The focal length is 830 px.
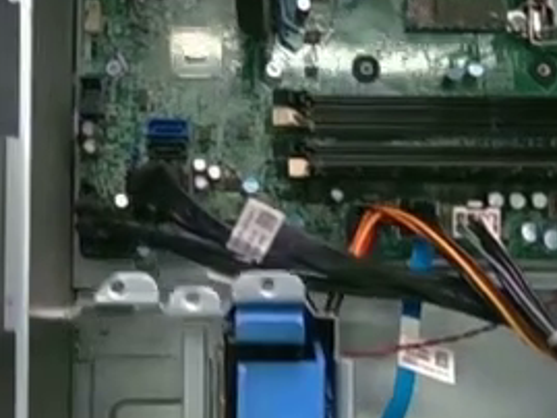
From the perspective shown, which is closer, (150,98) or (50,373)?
(50,373)

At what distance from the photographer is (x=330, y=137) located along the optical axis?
335 mm

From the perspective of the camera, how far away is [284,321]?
7.58 inches

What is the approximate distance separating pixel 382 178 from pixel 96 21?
0.441 ft

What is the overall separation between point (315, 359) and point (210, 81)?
0.175 metres

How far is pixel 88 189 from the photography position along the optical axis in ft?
1.089

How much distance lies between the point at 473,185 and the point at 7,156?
0.204m

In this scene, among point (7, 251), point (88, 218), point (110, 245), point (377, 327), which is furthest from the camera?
point (377, 327)

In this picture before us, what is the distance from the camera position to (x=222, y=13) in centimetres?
35.1

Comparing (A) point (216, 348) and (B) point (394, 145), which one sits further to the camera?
(B) point (394, 145)

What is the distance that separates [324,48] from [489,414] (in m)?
0.173

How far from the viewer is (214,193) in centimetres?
34.1

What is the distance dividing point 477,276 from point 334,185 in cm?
7.7

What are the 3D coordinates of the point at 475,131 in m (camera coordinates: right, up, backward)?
(0.080, 0.031, -0.338)

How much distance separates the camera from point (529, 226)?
0.336 metres

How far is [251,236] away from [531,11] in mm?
166

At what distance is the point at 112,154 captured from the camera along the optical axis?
34.1 cm

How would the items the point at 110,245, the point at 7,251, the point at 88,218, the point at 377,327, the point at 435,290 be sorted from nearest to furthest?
the point at 7,251, the point at 435,290, the point at 88,218, the point at 110,245, the point at 377,327

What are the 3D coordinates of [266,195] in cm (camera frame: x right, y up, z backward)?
(-0.5, 0.5, -34.1)

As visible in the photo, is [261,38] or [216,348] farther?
[261,38]

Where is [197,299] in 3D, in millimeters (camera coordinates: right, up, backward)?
(-20, -22, -199)

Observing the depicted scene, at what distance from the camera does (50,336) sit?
0.999ft

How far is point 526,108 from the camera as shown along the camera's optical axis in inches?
13.52
